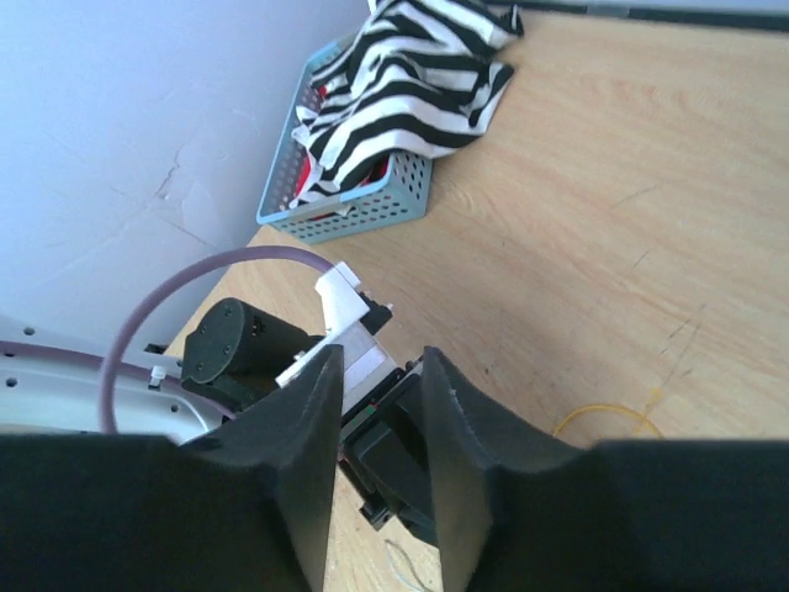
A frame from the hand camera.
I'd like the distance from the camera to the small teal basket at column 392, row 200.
Looks like 52.1 cm.

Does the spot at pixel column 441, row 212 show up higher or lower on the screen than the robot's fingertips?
In the image, the spot at pixel column 441, row 212 appears higher than the robot's fingertips.

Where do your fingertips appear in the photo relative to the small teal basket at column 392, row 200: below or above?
In the photo, the fingertips are below the small teal basket at column 392, row 200.

